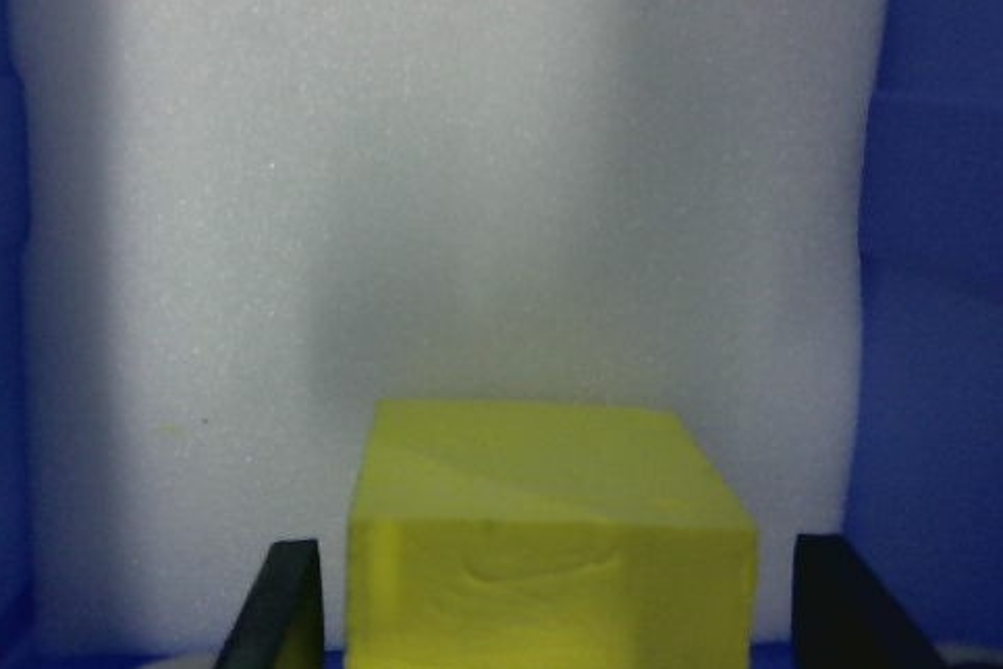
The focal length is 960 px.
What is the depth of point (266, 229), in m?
0.192
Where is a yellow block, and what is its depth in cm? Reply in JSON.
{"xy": [547, 562], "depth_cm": 14.1}
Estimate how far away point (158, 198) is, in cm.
19.1
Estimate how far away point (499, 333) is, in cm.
19.6
